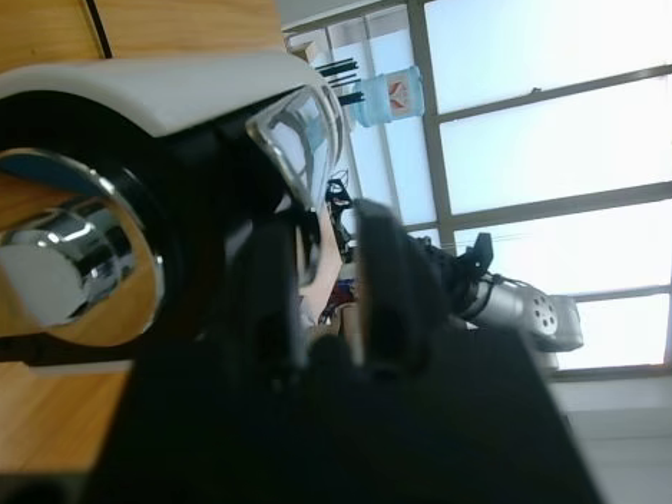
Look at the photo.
distance from the point at (49, 398) to the point at (671, 318) (feet)	10.7
distance from the point at (668, 212) to the point at (666, 188) (feet)	0.5
distance from the point at (79, 365) to the point at (608, 352) (feet)	10.8
camera-to-point at (671, 318) distance (feet)	8.7
estimated depth of the point at (49, 398) (feet)	0.9
